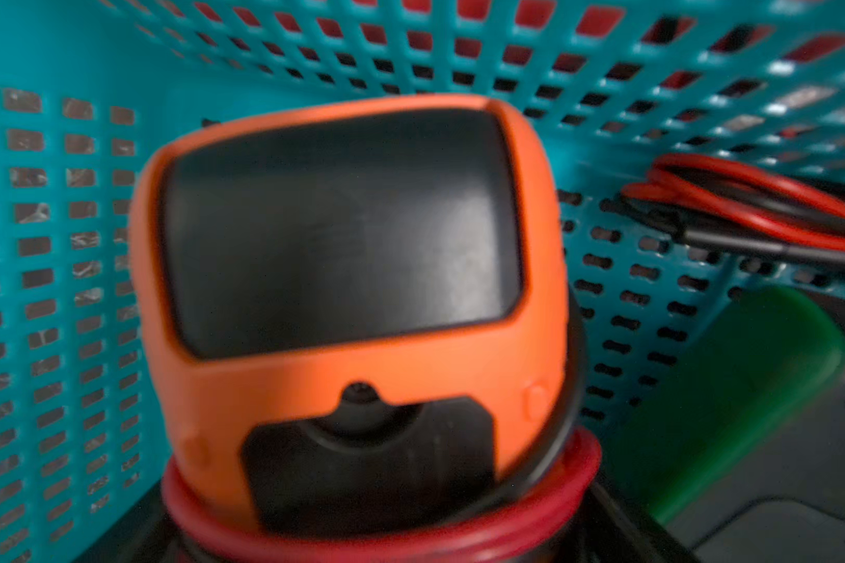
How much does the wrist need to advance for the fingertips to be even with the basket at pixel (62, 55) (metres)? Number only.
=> 0.049
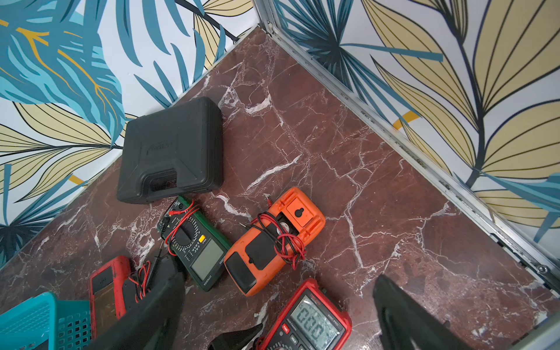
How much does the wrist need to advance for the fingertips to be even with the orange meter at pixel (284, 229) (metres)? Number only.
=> 0.181
